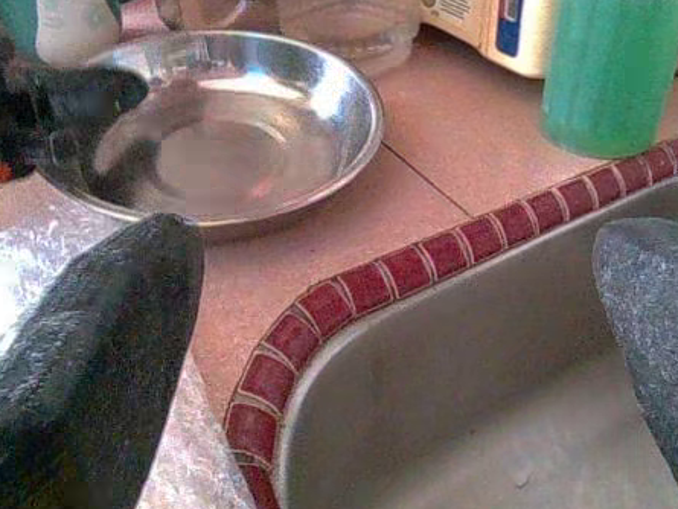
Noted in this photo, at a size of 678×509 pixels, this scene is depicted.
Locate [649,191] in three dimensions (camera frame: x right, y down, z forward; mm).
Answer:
(159, -33, 308)

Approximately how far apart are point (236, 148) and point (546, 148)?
16.8 centimetres

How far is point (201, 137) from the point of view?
0.34m

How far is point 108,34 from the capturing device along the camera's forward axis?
1.414 feet

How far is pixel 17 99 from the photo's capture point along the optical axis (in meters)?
0.24

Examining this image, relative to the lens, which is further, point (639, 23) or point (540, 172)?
point (540, 172)

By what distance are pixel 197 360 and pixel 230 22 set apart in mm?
277

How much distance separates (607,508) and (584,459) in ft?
0.09

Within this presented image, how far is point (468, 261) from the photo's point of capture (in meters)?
0.27

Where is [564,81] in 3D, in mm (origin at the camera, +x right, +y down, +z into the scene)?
(113, -87, 300)

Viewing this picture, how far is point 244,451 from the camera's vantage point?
19.9 cm

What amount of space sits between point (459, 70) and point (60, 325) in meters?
0.37

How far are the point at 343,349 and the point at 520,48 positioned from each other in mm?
200

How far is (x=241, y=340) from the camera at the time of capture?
0.758ft

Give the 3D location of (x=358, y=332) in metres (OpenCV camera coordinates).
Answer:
(0.008, 0.031, 0.250)

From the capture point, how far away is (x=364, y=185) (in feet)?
1.00

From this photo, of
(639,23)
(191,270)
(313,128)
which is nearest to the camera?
(191,270)

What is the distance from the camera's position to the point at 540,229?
284 mm

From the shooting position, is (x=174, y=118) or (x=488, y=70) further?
(x=488, y=70)

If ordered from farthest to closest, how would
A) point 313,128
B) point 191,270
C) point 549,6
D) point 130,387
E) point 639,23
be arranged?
point 313,128 > point 549,6 > point 639,23 > point 191,270 > point 130,387

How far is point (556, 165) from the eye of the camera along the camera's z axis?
1.011 ft

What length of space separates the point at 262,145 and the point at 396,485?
0.20 meters

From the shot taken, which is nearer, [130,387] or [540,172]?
[130,387]
